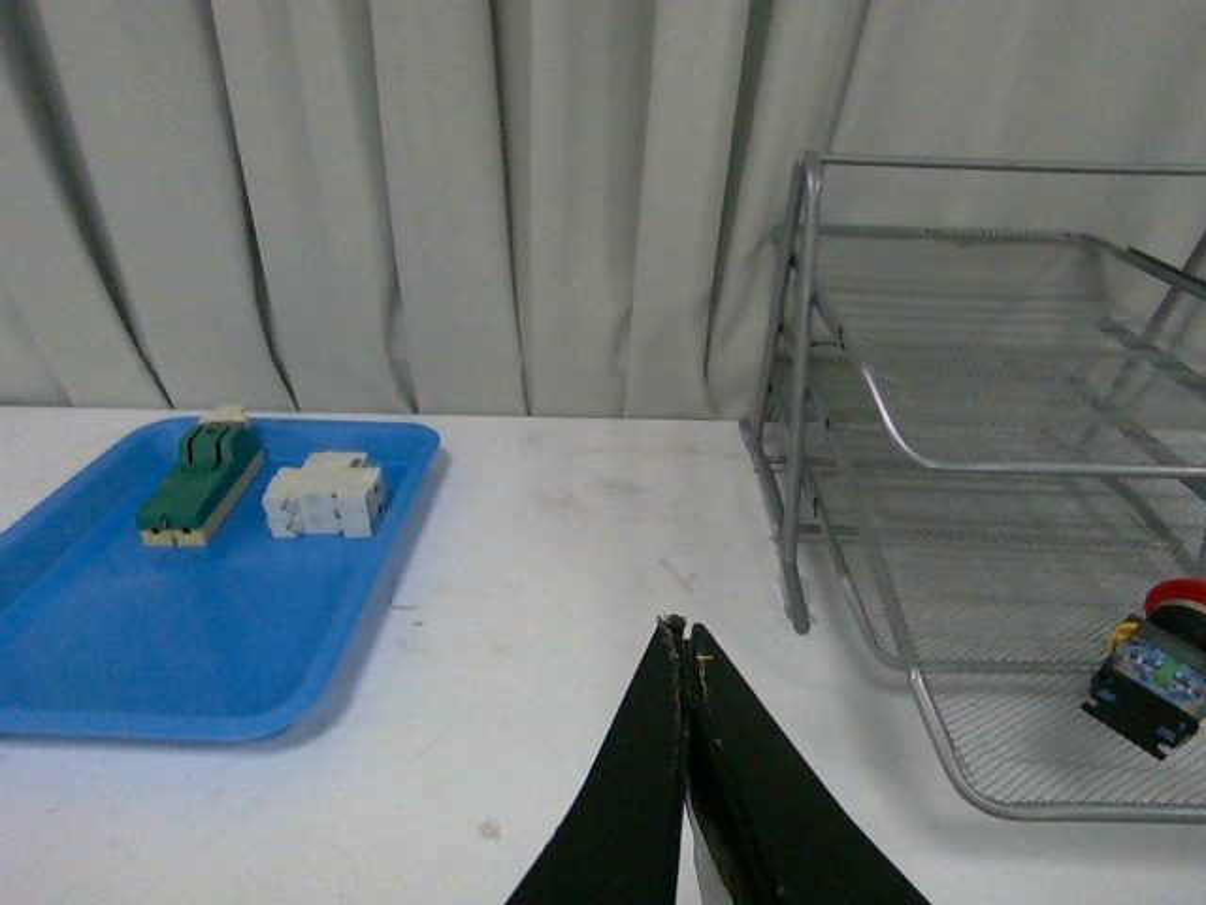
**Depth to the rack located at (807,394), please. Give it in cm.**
48.1

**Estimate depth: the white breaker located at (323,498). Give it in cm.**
54.3

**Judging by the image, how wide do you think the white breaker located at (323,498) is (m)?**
0.084

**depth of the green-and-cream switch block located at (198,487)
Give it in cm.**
55.7

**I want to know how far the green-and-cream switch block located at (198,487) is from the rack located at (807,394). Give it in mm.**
443

